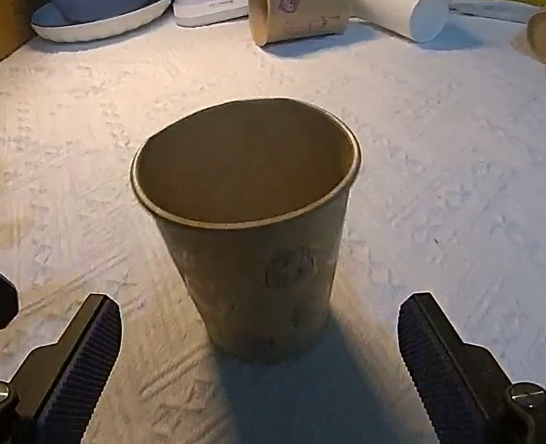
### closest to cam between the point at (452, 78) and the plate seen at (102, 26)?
The point at (452, 78).

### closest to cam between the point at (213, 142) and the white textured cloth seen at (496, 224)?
The point at (213, 142).

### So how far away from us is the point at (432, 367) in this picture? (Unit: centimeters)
9.6 centimeters.

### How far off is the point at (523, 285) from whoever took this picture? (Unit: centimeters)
19.6 centimeters.

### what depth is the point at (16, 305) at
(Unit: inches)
5.0 inches.

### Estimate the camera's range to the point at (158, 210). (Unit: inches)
5.1 inches.

